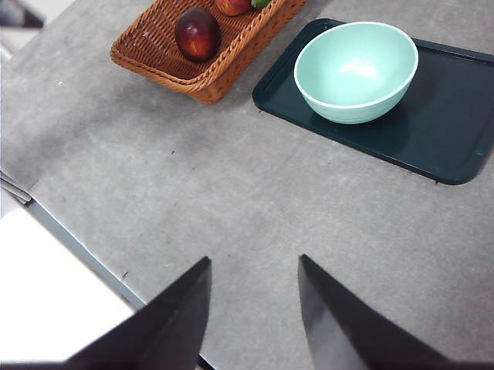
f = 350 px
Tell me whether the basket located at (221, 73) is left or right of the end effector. Left.
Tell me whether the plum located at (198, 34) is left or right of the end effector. Left.
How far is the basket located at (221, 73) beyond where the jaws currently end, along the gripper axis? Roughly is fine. 33 centimetres.
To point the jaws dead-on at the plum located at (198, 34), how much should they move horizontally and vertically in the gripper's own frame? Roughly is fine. 7 centimetres to the left, 9 centimetres up.
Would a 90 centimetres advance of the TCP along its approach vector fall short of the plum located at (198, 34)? No.
